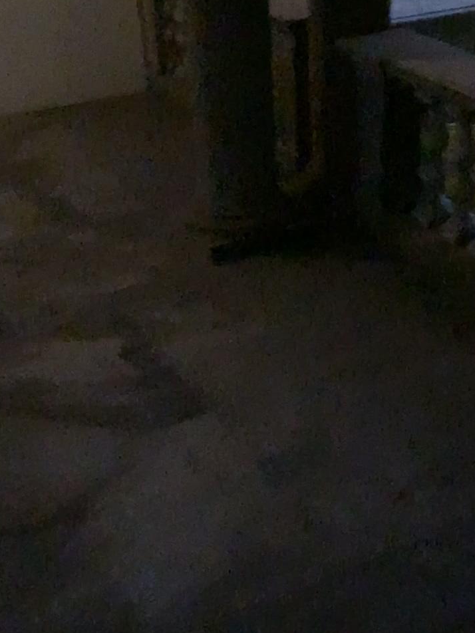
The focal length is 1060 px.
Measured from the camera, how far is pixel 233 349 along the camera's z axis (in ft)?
14.6

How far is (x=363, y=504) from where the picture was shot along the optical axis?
355cm

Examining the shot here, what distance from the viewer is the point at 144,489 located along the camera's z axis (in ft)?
12.1

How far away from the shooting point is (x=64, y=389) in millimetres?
4283

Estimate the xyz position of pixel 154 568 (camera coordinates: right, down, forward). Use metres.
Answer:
(-0.26, 0.78, 3.34)

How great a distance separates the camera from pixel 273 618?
3117 mm

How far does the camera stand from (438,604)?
3.13m

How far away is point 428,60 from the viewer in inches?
181

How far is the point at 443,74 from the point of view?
4.48 m

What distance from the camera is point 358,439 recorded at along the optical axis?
3865mm

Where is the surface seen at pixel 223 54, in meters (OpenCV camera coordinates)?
(-0.06, -1.21, 4.85)
